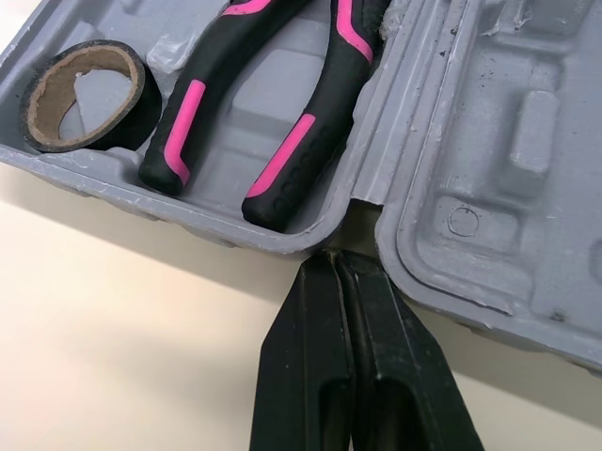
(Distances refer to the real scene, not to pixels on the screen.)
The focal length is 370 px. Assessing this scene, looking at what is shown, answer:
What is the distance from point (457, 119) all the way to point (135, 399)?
0.116m

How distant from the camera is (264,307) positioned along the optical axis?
3.88 inches

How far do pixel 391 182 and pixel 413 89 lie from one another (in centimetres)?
2.7

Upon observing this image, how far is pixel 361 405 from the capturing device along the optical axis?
59mm

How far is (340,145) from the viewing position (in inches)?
4.05

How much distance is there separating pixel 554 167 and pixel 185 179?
10.1 centimetres

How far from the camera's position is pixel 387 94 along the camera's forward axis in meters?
0.092

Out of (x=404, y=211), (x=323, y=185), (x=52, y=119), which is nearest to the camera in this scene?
(x=404, y=211)

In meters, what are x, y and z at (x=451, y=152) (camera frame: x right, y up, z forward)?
(0.041, 0.020, 0.101)

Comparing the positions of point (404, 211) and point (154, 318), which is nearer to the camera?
point (404, 211)

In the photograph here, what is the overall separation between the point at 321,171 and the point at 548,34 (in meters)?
0.081

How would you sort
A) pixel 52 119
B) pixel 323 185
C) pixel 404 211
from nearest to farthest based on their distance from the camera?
pixel 404 211 < pixel 323 185 < pixel 52 119

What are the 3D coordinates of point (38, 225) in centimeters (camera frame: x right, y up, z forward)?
(-8.3, 0.0, 11.5)

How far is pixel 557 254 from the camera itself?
90 mm

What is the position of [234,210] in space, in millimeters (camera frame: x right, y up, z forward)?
(-19, 4, 106)

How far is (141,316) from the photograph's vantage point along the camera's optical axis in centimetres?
10.3

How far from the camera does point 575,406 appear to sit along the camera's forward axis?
0.273 feet

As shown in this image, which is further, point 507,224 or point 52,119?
point 52,119

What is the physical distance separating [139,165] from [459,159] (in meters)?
0.090

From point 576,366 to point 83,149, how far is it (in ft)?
0.461

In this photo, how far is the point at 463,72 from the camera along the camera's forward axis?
94 millimetres

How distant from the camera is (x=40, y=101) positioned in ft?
0.397
